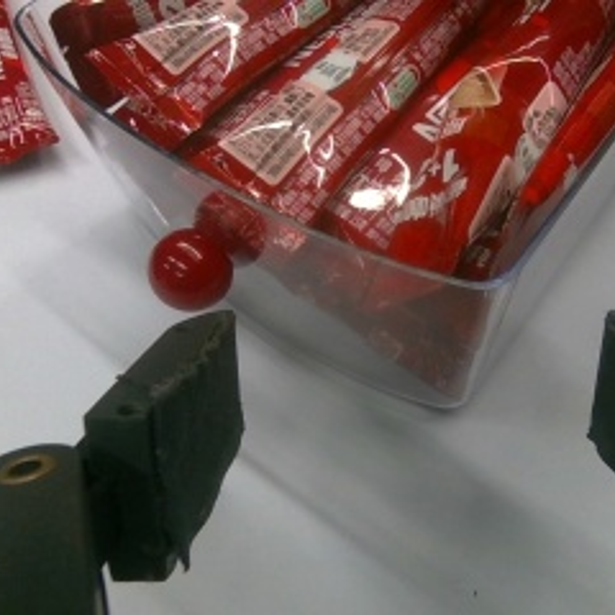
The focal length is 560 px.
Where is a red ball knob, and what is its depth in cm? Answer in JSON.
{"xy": [190, 270], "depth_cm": 11.4}
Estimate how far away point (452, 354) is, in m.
0.11
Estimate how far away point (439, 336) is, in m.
0.10
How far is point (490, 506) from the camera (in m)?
0.13
